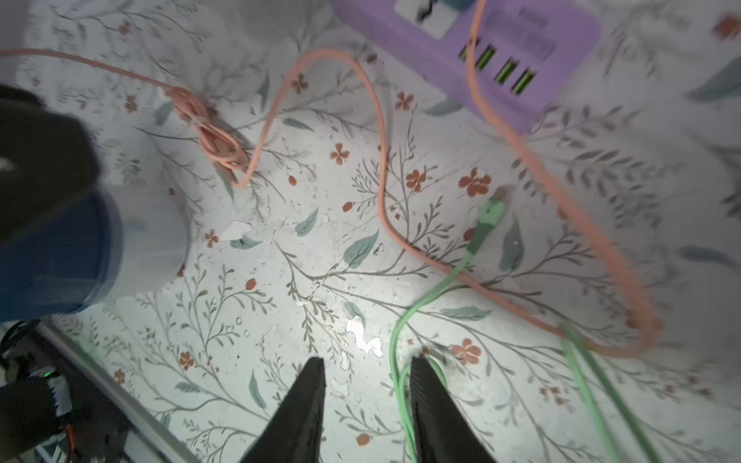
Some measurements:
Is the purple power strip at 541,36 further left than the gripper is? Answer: no
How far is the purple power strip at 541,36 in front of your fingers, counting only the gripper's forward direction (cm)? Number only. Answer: 8.4
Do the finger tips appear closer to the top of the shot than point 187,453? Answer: yes
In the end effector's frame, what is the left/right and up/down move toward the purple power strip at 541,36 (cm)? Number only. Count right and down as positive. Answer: 8.1, -10.8
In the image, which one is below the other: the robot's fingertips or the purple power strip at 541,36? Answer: the robot's fingertips
